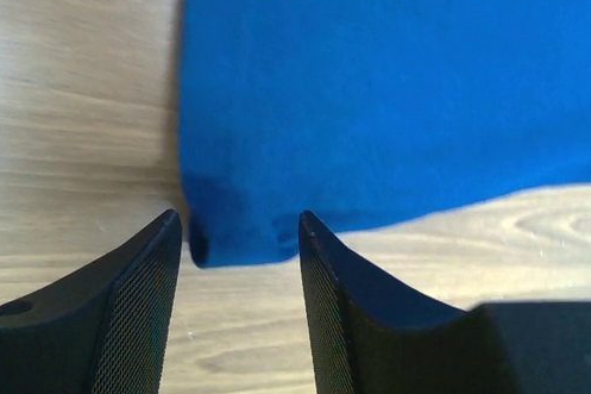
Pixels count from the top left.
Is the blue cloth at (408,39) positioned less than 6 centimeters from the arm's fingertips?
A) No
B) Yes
A
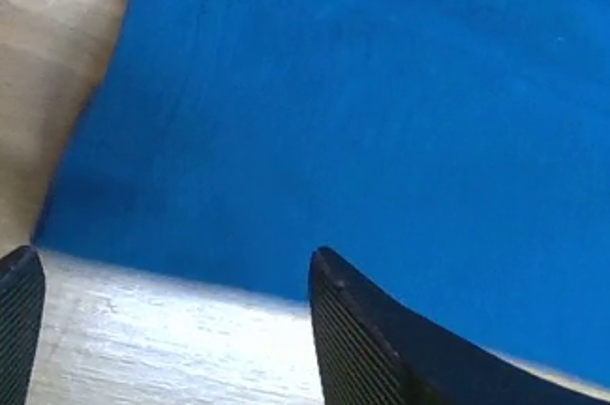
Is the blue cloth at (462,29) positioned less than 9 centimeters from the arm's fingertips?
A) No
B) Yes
A
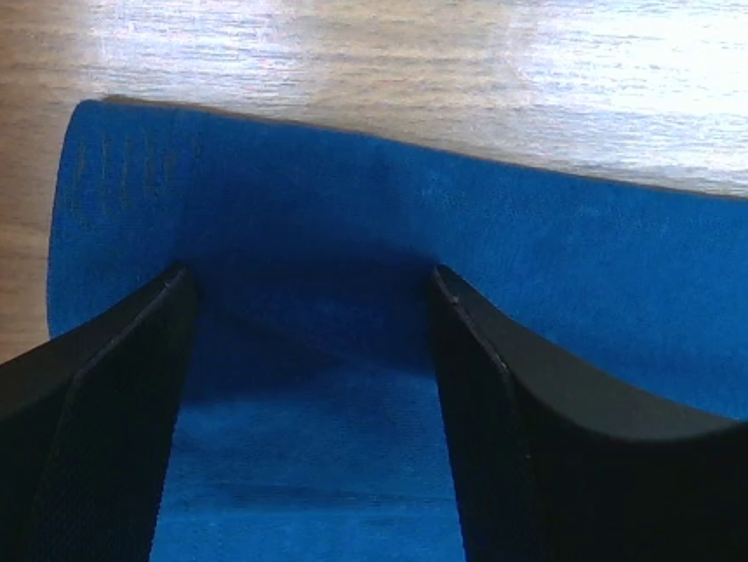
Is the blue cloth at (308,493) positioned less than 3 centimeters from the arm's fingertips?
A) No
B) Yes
A
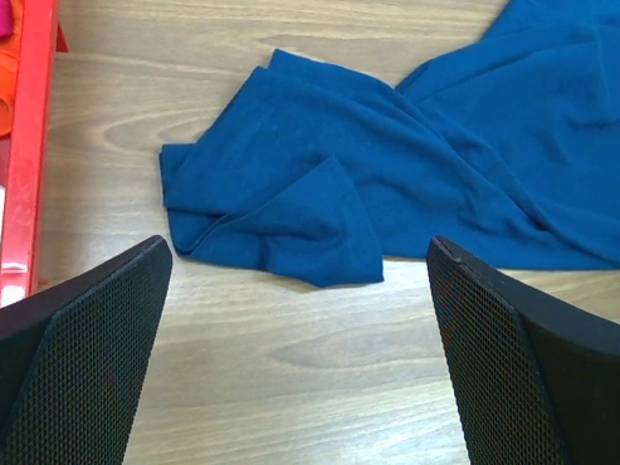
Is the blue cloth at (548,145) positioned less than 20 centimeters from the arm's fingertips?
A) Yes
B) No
B
